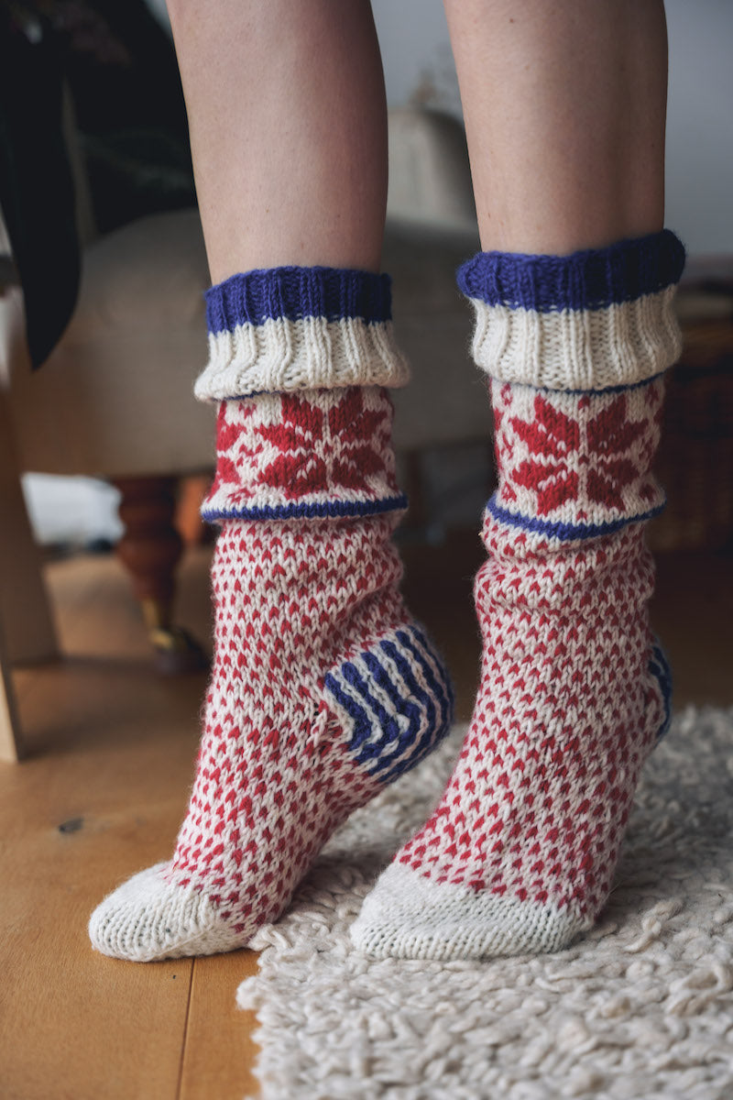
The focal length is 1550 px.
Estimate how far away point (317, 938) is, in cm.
79.1
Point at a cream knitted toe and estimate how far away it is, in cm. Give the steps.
Position in the image: (454, 920)
Edge pixels: (359, 914), (590, 925)
Size in the image = sqrt((590 - 359)**2 + (925 - 914)**2) = 231 px
Real size ~ 11.4 cm
Distance from the camera = focal length * real size / size in the image = 1550 * 11.4 / 231 = 76.5 cm
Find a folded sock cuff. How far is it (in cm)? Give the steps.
Position in the image: (577, 313)
Edge pixels: (475, 323), (672, 304)
Size in the image = sqrt((672 - 475)**2 + (323 - 304)**2) = 198 px
Real size ~ 9.4 cm
Distance from the camera = focal length * real size / size in the image = 1550 * 9.4 / 198 = 73.6 cm
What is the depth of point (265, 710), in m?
0.805
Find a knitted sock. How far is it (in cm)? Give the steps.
Position in the image: (551, 611)
Edge pixels: (501, 952), (611, 248)
Size in the image = sqrt((611 - 501)**2 + (952 - 248)**2) = 713 px
Real size ~ 35.6 cm
Distance from the camera = focal length * real size / size in the image = 1550 * 35.6 / 713 = 77.4 cm
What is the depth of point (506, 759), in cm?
78.8
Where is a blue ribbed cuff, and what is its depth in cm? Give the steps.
Position in the image: (576, 275)
Edge pixels: (459, 286), (683, 264)
Size in the image = sqrt((683 - 459)**2 + (286 - 264)**2) = 225 px
Real size ~ 10.7 cm
Distance from the camera = focal length * real size / size in the image = 1550 * 10.7 / 225 = 73.7 cm
